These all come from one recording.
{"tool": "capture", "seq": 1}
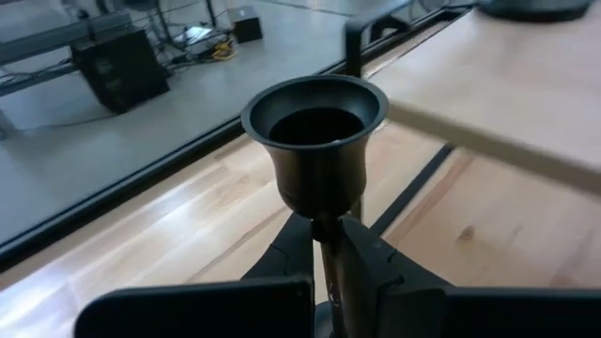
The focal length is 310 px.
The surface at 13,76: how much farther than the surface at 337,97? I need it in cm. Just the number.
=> 200.4
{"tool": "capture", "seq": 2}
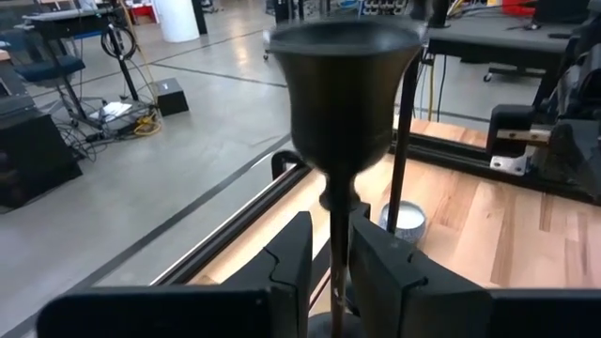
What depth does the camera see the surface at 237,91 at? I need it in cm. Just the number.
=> 365.7
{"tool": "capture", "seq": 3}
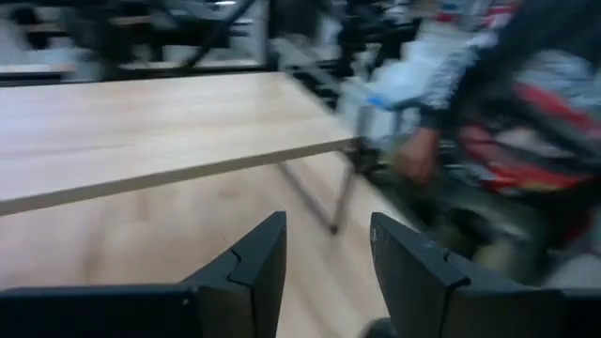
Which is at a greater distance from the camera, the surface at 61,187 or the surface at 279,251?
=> surface at 61,187
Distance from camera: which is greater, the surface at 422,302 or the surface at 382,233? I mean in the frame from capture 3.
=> surface at 382,233
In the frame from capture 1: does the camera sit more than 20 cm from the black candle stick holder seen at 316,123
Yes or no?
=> no
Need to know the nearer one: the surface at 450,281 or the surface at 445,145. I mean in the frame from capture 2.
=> surface at 450,281
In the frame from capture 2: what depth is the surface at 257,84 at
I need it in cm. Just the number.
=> 385.0
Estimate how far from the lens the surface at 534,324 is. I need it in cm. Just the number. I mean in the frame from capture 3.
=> 4.0
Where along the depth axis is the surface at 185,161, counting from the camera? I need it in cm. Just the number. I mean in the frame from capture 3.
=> 29.6
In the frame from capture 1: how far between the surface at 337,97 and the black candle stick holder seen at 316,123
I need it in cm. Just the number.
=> 1.1
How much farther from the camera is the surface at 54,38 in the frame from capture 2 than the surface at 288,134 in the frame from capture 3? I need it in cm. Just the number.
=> 215.6
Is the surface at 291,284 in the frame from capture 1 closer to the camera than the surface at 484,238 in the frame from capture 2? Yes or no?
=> yes
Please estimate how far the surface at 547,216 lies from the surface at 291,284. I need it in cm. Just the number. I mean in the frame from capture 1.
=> 34.1
